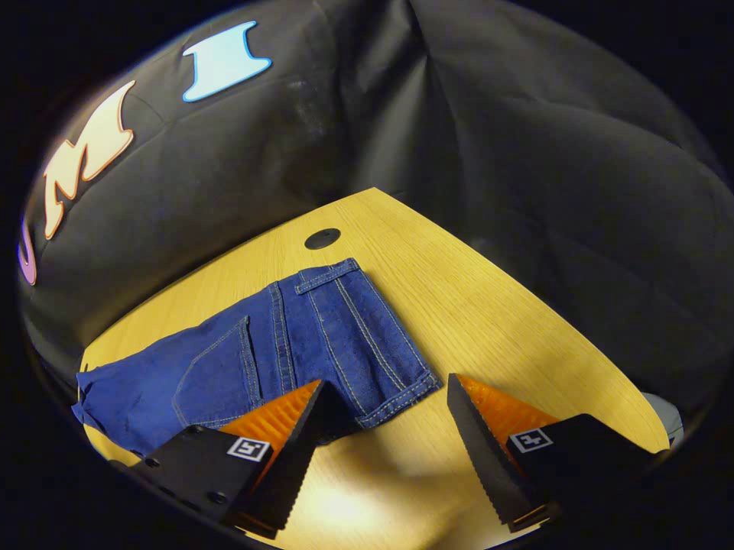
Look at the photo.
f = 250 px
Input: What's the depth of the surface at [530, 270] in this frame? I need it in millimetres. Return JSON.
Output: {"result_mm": 581}
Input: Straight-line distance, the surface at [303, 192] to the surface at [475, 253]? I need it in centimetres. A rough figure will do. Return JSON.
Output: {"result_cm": 36}
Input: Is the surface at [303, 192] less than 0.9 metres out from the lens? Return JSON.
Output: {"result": true}
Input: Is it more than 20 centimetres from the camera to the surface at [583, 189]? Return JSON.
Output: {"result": true}
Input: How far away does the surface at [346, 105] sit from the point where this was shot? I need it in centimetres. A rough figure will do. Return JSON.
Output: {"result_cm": 38}
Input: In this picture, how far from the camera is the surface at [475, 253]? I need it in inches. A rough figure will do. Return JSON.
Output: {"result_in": 10}
